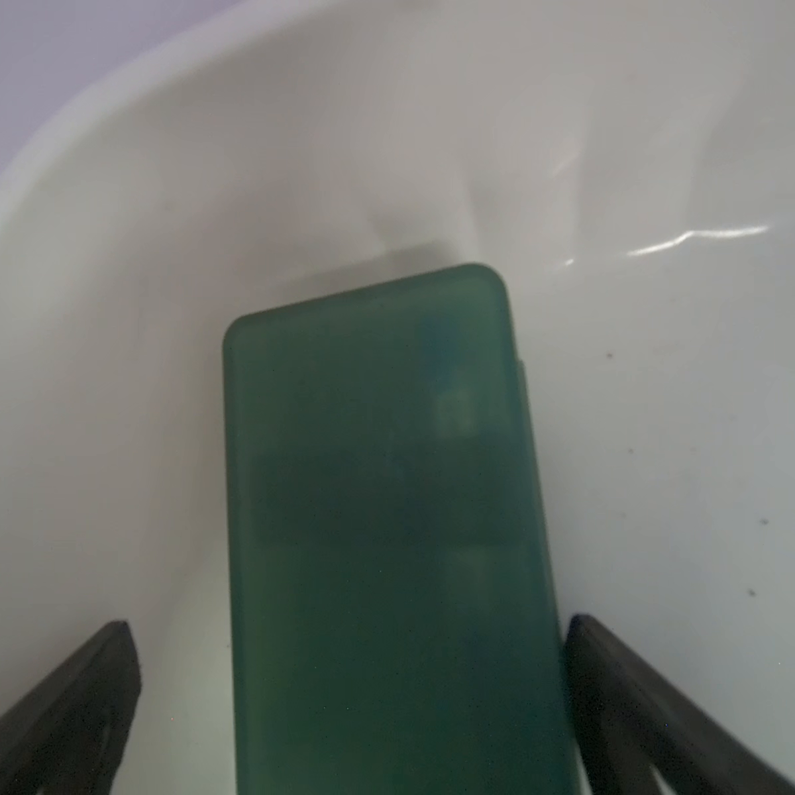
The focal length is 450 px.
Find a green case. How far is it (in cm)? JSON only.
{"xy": [397, 664], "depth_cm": 8.4}
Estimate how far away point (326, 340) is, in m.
0.096
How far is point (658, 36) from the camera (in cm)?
7.5
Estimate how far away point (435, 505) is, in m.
0.084
